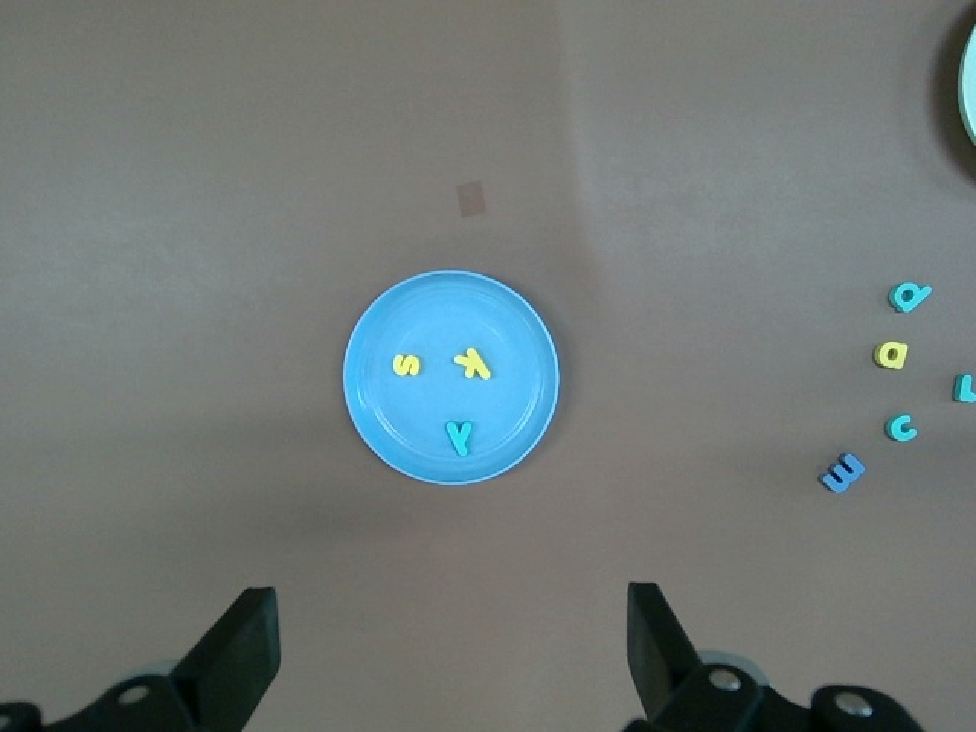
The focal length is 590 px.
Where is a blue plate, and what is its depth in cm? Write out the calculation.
Location: (374, 418)
Edge pixels: (374, 300), (527, 453)
Apparent span = sqrt((527 - 374)^2 + (453 - 300)^2) = 216 px
Actual span ≈ 19.9 cm
Distance = focal length * actual span / apparent span = 590 * 19.9 / 216 = 54.4 cm
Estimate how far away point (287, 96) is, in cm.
53.6
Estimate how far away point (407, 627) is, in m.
0.595
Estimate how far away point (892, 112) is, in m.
0.529
